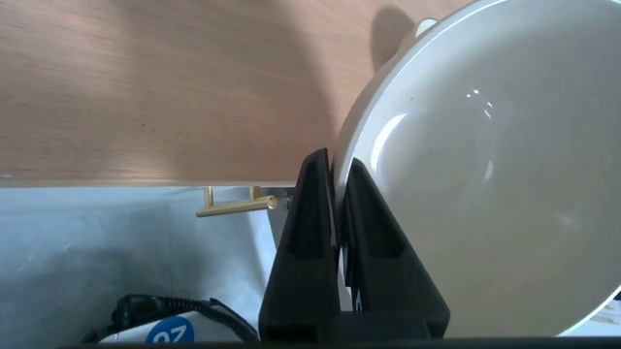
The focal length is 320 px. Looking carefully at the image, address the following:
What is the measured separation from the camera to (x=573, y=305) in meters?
0.161

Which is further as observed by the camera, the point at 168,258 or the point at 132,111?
the point at 168,258

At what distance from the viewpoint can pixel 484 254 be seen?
0.185m

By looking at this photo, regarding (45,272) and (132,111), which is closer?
(132,111)

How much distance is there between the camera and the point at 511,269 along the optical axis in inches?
7.06

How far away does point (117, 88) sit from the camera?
127 millimetres

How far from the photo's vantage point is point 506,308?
0.553ft

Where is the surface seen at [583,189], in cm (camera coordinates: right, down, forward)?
(15.1, 0.5, 17.1)

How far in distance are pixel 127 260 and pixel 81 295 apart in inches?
4.50

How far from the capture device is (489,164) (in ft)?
0.621

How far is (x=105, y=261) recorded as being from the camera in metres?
0.735

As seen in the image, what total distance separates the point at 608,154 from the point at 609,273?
0.201 ft

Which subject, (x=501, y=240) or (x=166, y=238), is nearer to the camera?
(x=501, y=240)

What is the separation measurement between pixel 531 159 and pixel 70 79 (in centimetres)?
23.2

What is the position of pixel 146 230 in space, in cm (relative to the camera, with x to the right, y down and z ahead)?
(-42.0, 12.9, 80.0)

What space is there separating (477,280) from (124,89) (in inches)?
8.02

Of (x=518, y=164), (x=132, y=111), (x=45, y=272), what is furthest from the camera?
(x=45, y=272)

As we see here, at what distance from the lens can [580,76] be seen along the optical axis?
0.154m

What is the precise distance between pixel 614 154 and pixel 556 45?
66 millimetres

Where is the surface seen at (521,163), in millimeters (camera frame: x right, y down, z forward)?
(126, -10, 185)

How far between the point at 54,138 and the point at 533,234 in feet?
0.793

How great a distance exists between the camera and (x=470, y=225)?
0.624 feet

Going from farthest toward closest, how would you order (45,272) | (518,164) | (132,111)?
(45,272) > (518,164) > (132,111)
